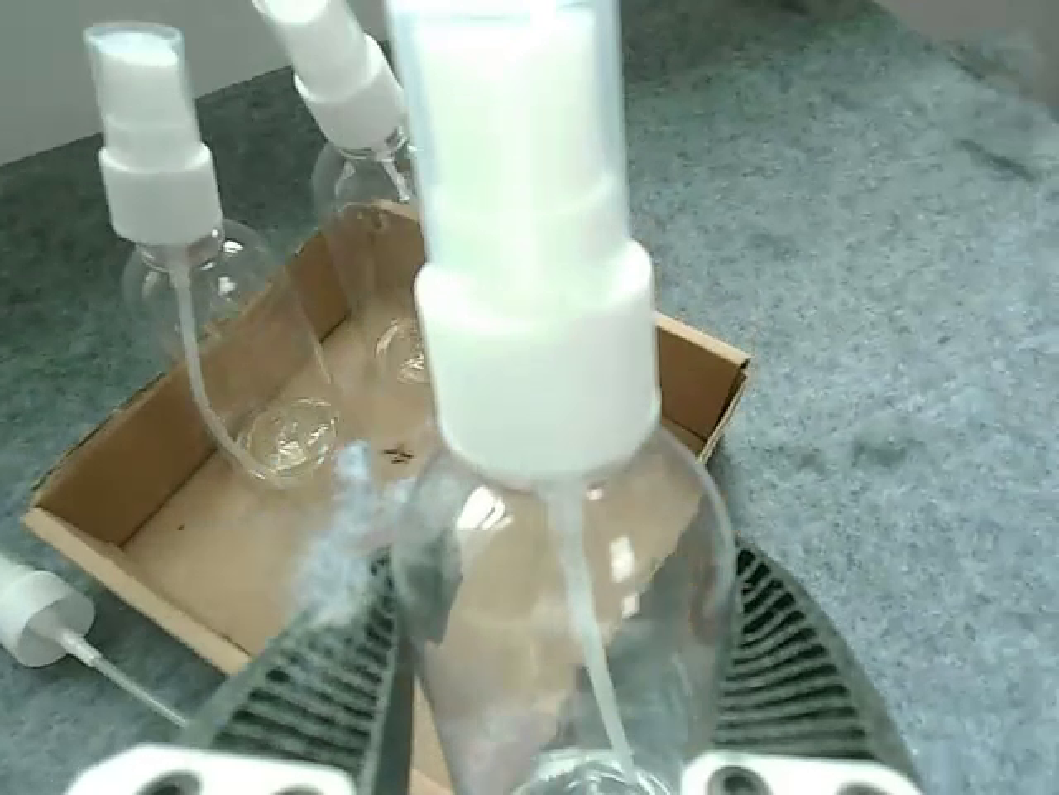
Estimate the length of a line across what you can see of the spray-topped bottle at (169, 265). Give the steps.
Real size ≈ 3.3 cm
Edge pixels: (124, 286), (250, 230)
Apparent size = √((250 − 124)² + (286 − 230)²) = 138 px
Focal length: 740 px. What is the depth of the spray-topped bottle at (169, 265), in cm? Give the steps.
Depth = focal length × real size ÷ apparent size = 740 × 3.3 ÷ 138 = 17.7 cm
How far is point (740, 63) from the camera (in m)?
0.38
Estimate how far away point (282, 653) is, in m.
0.09
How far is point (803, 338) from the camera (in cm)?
28.7
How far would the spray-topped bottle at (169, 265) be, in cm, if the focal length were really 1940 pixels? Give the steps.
Depth = focal length × real size ÷ apparent size = 1940 × 3.3 ÷ 138 = 46.4 cm
